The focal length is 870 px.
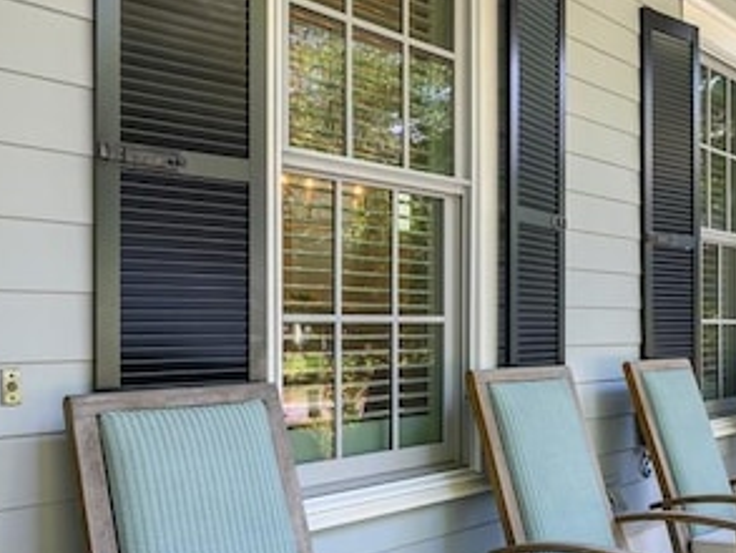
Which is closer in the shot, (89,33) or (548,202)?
(89,33)

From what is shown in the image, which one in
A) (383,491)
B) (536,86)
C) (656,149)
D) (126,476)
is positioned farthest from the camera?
(656,149)

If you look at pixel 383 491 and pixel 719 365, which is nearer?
pixel 383 491

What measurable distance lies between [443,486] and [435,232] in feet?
2.83

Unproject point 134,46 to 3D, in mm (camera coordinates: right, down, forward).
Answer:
(-538, -532, 2128)

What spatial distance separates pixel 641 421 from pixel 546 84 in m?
1.39

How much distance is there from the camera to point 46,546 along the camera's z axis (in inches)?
77.4

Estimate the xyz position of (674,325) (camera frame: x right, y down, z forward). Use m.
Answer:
(1.48, 0.24, 4.08)

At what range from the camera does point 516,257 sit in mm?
3095

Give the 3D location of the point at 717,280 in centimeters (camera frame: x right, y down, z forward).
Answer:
(195, 2, 472)

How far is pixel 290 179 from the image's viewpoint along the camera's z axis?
100.0 inches

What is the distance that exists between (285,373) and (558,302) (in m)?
1.30

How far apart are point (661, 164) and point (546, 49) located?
41.4 inches

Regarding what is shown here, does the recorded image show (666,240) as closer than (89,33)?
No

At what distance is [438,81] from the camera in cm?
301

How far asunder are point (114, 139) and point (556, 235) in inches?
71.1

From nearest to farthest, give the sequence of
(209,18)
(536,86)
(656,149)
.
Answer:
(209,18) → (536,86) → (656,149)

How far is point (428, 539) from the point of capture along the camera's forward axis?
2.82 m

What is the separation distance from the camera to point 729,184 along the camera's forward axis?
477 cm

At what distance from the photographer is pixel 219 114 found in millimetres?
2271

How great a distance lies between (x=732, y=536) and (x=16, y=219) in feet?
8.94

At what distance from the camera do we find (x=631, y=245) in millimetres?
3827

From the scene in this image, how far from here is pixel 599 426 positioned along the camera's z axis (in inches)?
141
